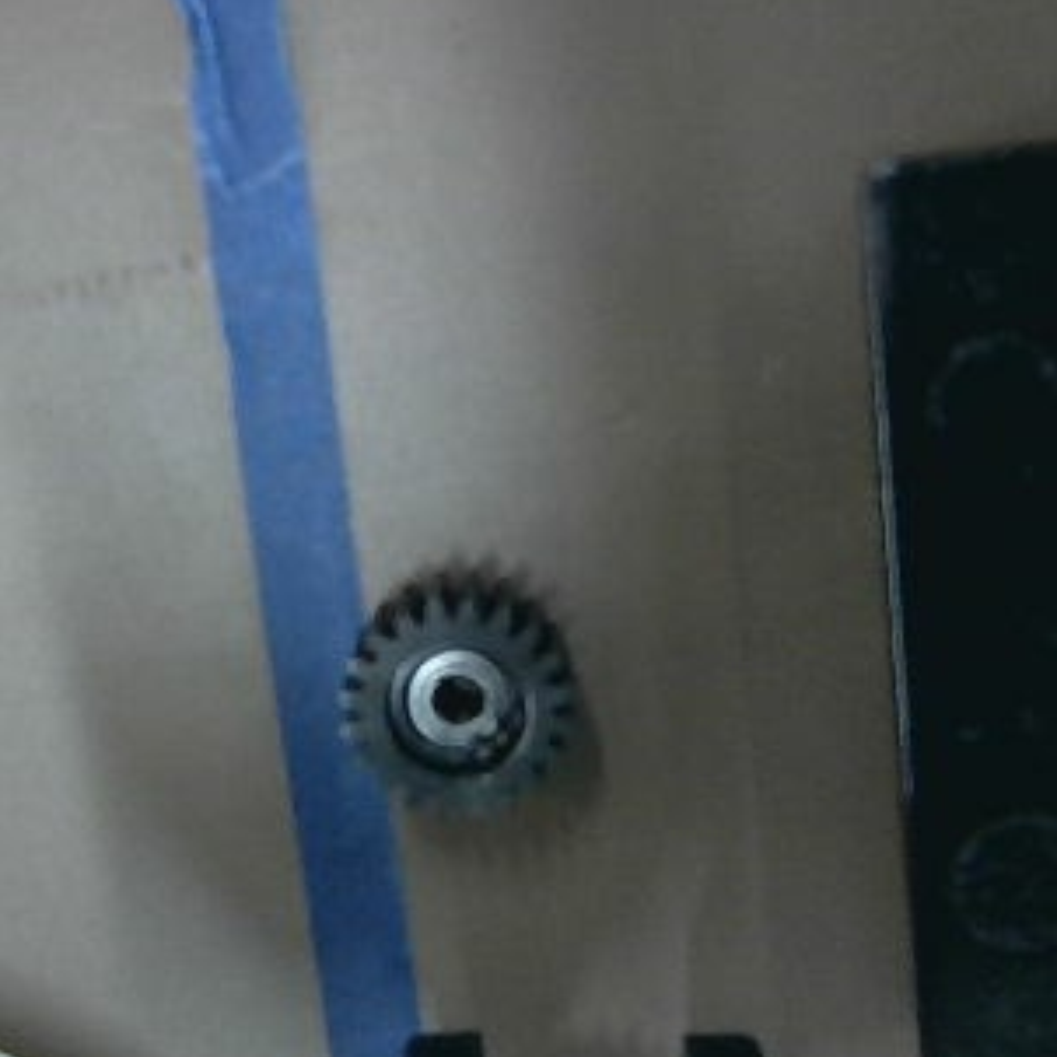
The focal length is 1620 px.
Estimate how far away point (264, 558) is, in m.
0.158
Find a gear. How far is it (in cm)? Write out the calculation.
Pixel: (456, 680)
Edge pixels: (378, 612), (541, 775)
Size in pixels = √((541 - 378)² + (775 - 612)²) = 231 px
Actual size ≈ 2.2 cm
Depth = focal length · actual size / size in pixels = 1620 · 2.2 / 231 = 15.4 cm
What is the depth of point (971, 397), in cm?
14.2
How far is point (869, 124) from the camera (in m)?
0.147
